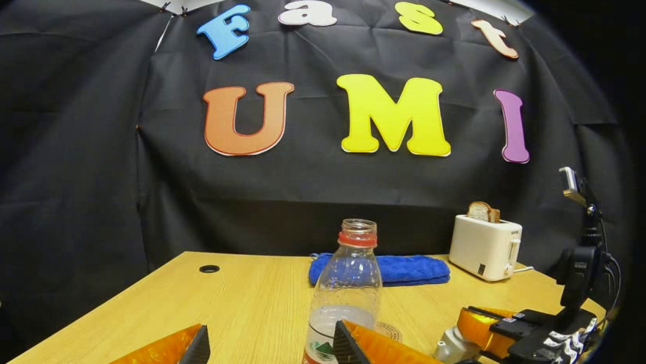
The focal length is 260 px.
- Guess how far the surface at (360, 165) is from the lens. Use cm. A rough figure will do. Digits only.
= 67
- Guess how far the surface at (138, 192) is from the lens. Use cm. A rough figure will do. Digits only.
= 63
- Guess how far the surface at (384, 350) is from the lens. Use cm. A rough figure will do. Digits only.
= 9
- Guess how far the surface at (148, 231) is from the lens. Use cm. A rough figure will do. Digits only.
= 63
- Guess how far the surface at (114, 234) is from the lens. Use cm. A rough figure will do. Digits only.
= 54
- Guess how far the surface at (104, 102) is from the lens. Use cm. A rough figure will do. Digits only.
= 53
